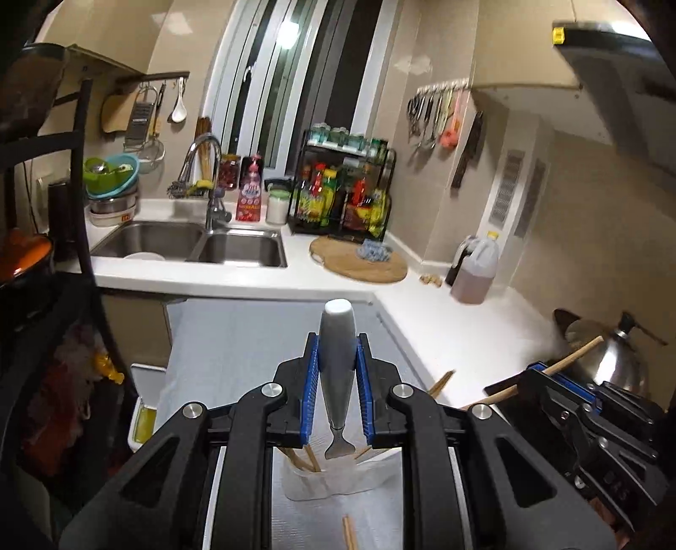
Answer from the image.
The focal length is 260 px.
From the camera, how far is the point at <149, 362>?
Roughly 64.7 cm.

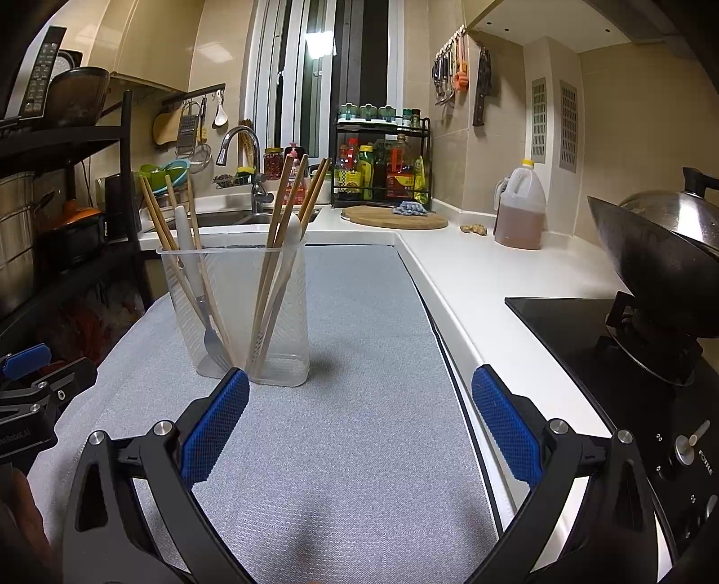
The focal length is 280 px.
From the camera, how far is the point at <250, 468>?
Roughly 18.4 cm.

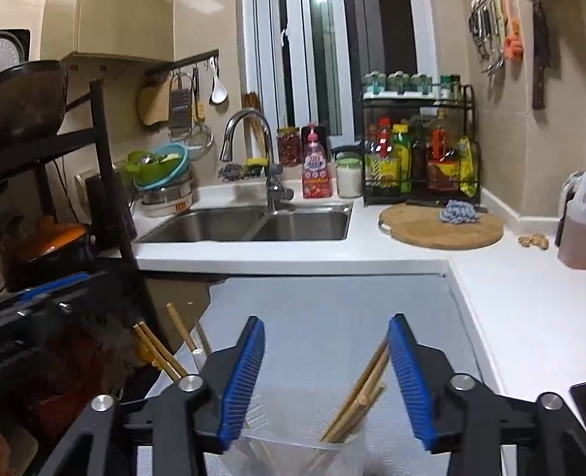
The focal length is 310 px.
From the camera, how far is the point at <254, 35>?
Roughly 114.5 cm.

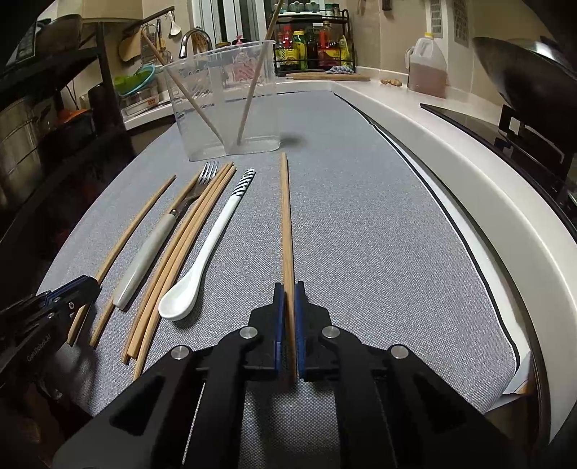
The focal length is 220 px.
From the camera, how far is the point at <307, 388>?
Roughly 9.0 cm.

